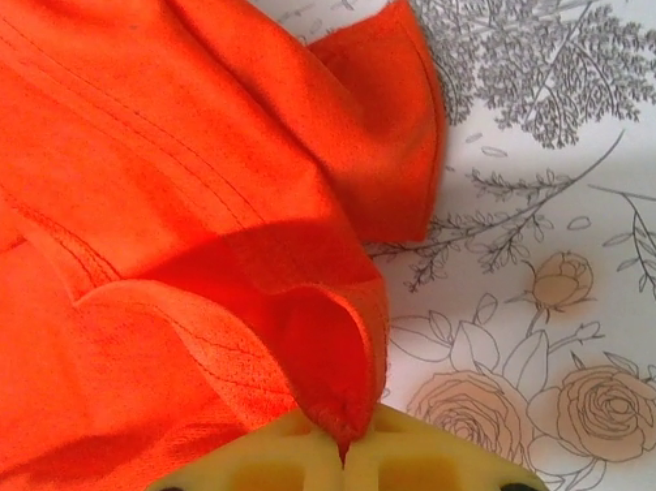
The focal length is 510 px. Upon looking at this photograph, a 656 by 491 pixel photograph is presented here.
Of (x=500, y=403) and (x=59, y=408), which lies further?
(x=59, y=408)

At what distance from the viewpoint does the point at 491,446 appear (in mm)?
153

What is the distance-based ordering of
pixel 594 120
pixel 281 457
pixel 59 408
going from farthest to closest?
pixel 59 408
pixel 594 120
pixel 281 457

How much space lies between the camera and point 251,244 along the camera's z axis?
0.164 meters

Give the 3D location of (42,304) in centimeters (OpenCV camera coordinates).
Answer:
(-12.0, 2.5, 21.5)

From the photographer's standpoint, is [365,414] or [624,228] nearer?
[365,414]

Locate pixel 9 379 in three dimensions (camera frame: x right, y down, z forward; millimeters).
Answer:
(-138, 58, 222)

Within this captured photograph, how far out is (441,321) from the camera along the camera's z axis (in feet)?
0.560

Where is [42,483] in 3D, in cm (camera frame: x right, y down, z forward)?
(-11.2, 9.3, 20.1)

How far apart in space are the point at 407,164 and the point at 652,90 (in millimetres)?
84

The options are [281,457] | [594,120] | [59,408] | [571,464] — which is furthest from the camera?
[59,408]

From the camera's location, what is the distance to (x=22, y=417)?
21.6 cm

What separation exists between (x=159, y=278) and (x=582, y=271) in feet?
0.458

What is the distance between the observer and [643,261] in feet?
0.495

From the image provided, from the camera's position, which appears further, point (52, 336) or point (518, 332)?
point (52, 336)

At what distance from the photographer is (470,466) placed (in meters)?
0.068

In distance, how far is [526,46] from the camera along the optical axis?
188 mm

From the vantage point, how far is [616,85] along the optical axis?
0.170 meters

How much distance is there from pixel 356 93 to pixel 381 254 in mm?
64

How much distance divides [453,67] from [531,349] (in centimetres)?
11.2

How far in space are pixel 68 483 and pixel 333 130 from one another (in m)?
0.166

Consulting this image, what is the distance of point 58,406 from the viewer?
208 mm

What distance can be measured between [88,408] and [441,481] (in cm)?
17.2
